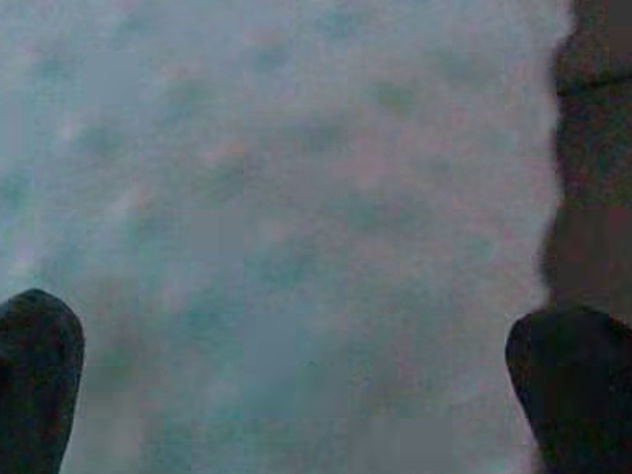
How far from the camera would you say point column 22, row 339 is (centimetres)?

7.9 centimetres

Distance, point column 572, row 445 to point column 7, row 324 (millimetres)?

76 millimetres

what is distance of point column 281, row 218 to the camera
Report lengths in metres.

0.123 metres

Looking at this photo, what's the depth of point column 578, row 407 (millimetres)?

88 millimetres

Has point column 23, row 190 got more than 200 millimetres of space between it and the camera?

no

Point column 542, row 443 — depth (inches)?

3.9 inches

